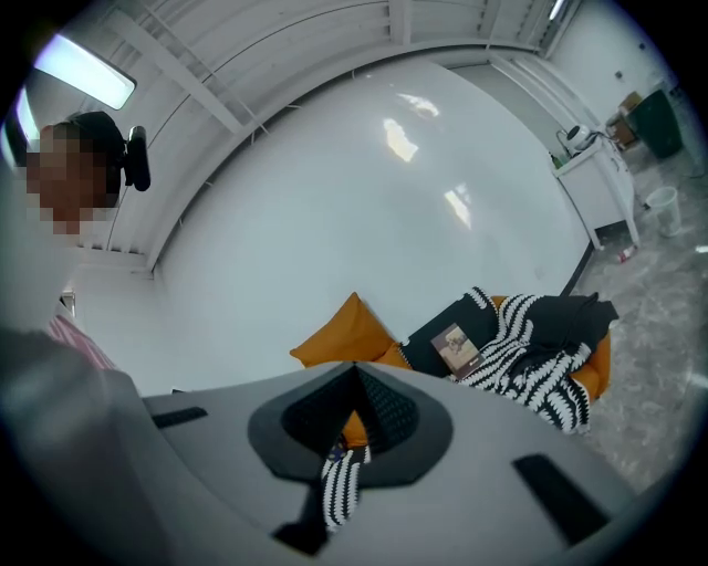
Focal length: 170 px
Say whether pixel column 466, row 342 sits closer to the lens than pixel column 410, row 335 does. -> yes
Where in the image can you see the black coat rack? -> can't see any black coat rack
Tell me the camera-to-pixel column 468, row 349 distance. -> 61.0 centimeters
